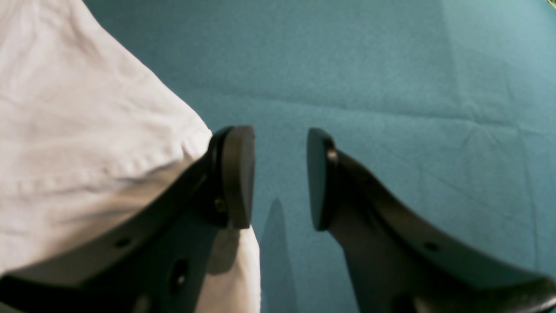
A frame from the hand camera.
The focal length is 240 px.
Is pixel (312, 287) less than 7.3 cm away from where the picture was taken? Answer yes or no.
no
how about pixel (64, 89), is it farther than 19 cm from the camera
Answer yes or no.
no
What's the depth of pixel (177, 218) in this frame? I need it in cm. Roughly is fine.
7 cm
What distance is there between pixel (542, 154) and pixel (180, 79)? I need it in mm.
325 mm
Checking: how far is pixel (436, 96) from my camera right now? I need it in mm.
199 mm
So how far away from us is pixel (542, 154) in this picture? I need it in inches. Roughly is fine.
9 in
